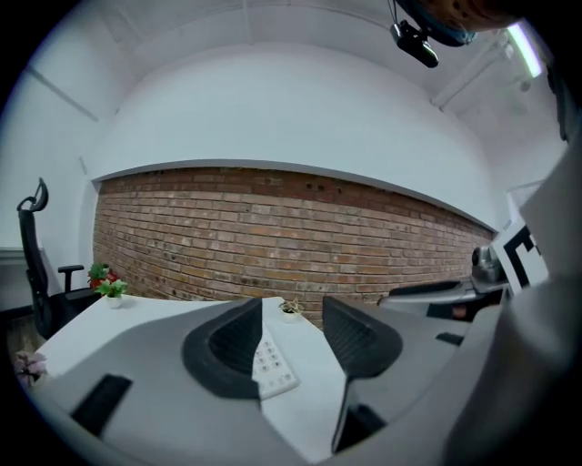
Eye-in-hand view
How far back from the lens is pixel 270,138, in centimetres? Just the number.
63.7
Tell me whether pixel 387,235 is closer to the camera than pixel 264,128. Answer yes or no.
no
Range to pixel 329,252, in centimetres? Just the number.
75.3
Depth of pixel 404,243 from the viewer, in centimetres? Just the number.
78.3
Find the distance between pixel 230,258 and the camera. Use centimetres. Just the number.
72.6
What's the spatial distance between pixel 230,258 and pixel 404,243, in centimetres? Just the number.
111.5
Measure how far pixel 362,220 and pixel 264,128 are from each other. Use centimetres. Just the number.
77.3
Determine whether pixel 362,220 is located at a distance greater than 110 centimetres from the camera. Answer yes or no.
no
